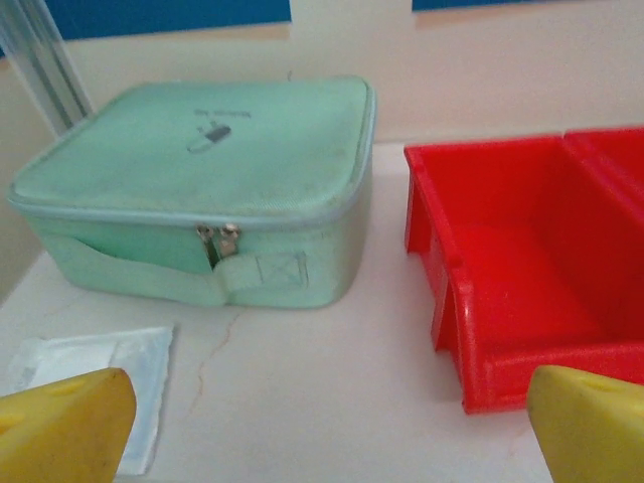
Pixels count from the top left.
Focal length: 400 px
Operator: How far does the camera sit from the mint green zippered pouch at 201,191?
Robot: 25.8 centimetres
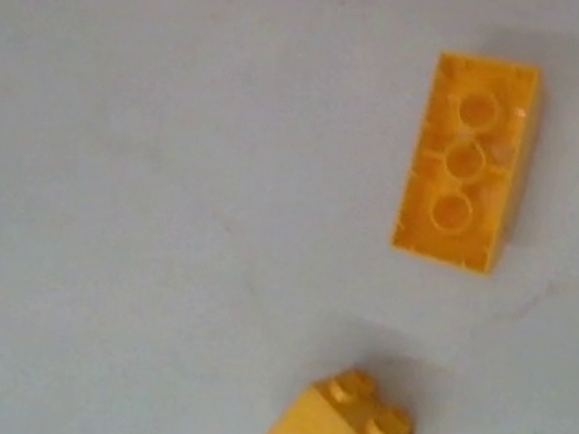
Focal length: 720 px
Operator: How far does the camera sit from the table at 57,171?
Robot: 31.8 centimetres
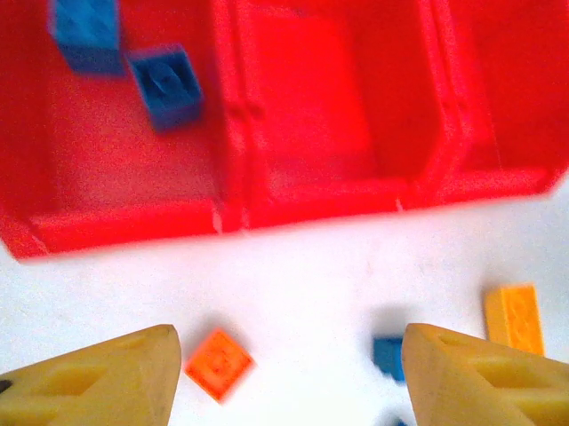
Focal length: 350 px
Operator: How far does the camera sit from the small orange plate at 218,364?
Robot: 21.3 centimetres
